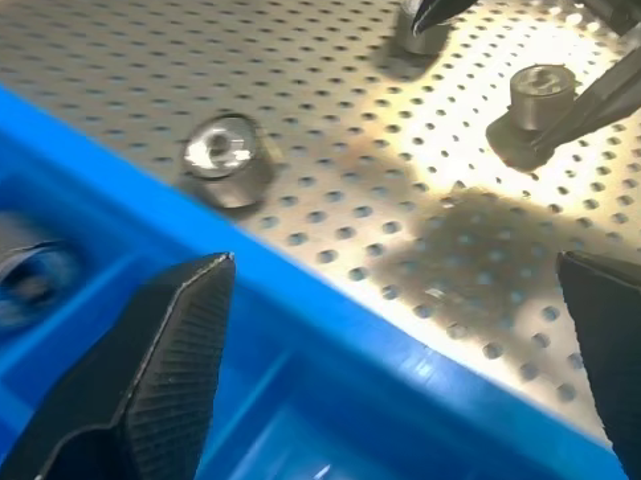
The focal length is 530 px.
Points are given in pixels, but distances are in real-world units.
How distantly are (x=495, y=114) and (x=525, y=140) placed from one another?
0.081ft

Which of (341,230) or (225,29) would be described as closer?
(341,230)

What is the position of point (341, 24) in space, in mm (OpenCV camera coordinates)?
(14, -141, 332)

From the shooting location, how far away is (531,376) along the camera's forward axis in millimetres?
192

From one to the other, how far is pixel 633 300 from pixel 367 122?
0.697 ft

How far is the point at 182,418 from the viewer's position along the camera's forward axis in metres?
0.076

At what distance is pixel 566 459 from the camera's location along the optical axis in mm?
111

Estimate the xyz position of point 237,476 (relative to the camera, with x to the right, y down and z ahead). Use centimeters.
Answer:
(-2.4, 6.9, 15.3)

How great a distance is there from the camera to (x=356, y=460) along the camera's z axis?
157 mm

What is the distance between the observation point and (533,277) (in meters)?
0.221

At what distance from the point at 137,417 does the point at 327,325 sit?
0.223 feet

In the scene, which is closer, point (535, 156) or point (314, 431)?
point (314, 431)

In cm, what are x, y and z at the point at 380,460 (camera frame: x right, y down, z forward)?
(1.8, 6.5, 15.3)

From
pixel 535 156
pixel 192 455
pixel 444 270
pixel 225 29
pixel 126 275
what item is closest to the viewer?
pixel 192 455

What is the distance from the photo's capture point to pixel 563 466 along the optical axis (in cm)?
11.0

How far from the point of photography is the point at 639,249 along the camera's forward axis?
23.7cm

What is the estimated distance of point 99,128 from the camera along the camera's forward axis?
0.257m

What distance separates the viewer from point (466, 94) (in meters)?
0.299

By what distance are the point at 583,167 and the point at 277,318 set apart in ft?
0.693

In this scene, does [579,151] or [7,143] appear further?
[579,151]

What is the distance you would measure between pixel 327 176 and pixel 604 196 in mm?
142

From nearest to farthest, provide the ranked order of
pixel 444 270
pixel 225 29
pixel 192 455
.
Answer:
pixel 192 455 < pixel 444 270 < pixel 225 29

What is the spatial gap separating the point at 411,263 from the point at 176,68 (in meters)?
0.176
